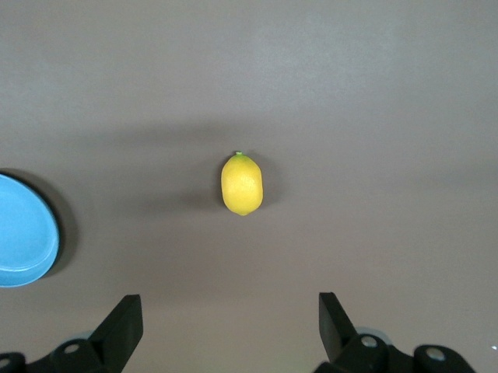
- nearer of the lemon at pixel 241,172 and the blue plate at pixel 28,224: The lemon.
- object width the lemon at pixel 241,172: 57 millimetres.
